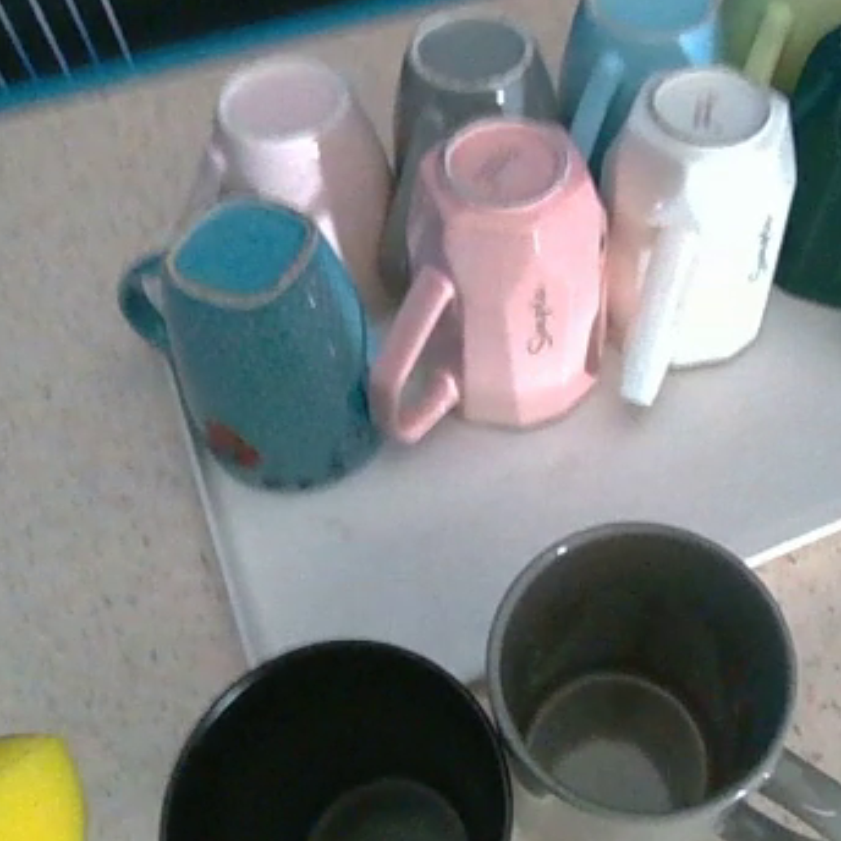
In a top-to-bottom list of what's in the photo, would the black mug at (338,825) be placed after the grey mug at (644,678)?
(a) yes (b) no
(a) yes
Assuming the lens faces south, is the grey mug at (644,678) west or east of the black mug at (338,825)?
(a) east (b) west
(b) west
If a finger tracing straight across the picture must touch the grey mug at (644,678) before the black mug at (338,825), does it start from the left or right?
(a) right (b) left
(a) right
